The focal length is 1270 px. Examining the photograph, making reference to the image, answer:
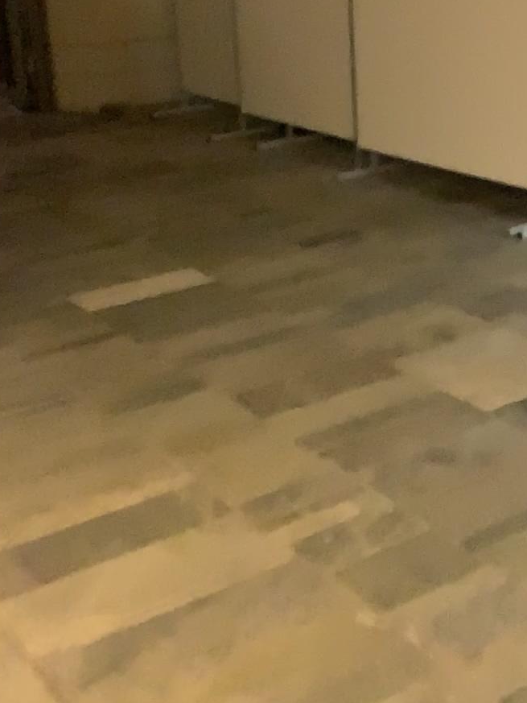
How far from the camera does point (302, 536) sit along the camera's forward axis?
290 centimetres

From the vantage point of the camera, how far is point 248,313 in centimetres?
427

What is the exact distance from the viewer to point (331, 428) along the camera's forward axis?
3421mm

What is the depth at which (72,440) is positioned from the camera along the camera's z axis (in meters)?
3.45

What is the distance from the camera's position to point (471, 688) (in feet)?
7.69

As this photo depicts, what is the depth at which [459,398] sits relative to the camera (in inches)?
139

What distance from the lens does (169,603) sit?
268 centimetres

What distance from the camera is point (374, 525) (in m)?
2.92
